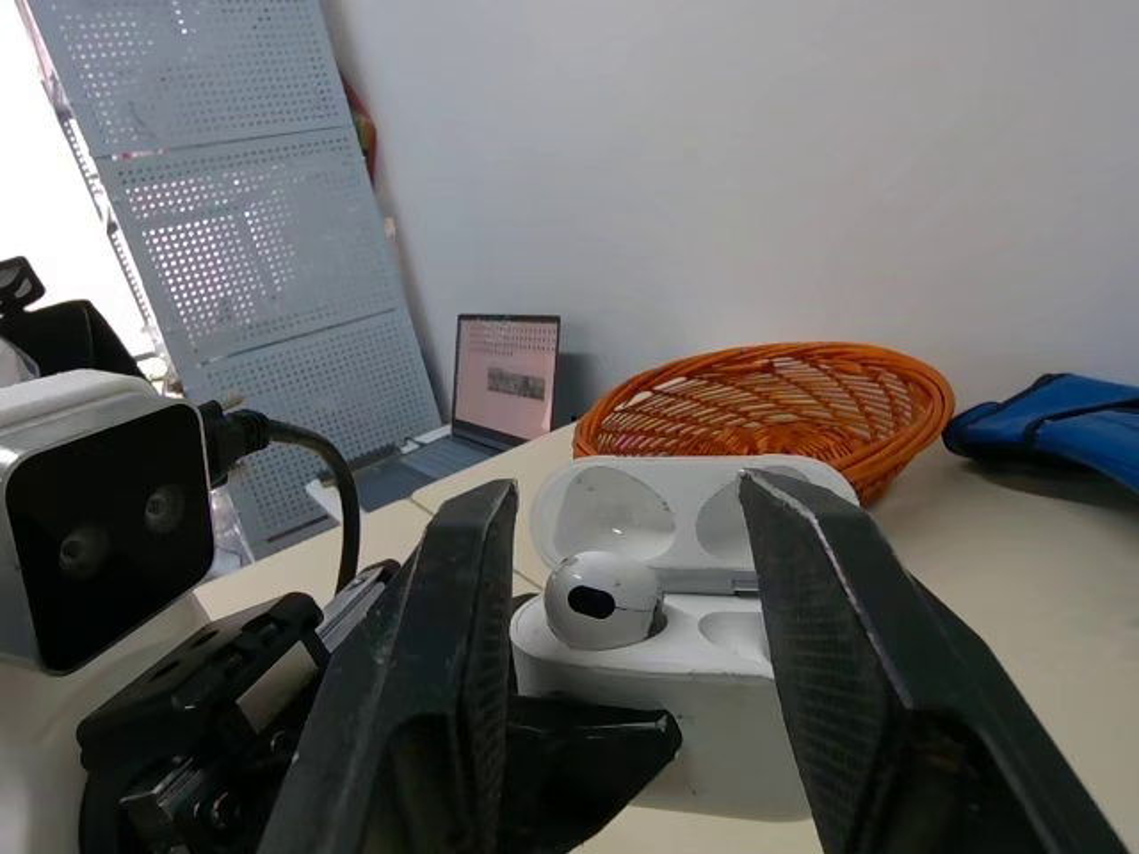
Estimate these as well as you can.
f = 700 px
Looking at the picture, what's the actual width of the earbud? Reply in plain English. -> Around 1.9 centimetres, I'd say.
